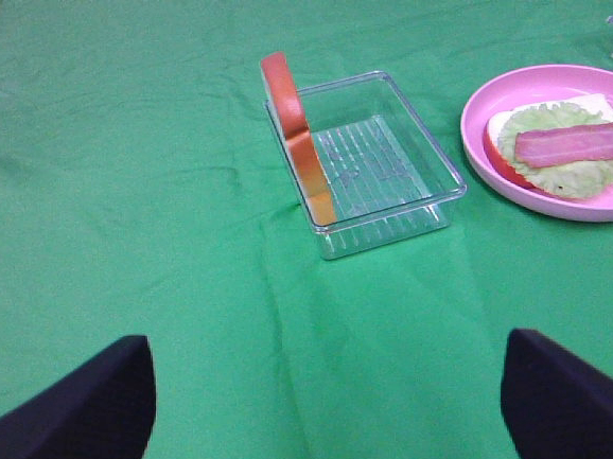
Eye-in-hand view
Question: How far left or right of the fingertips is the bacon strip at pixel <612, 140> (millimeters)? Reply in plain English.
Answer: Just about 261 mm right.

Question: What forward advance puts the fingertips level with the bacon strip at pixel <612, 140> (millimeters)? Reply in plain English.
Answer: 366 mm more.

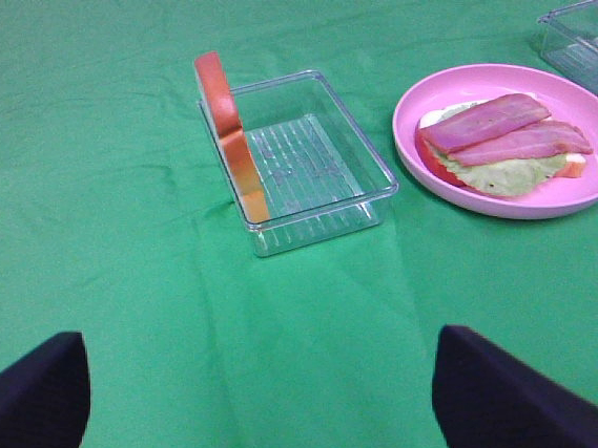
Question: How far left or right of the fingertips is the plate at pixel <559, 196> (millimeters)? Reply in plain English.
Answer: Just about 272 mm right.

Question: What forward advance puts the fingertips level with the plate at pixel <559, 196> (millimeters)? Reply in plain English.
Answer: 340 mm more.

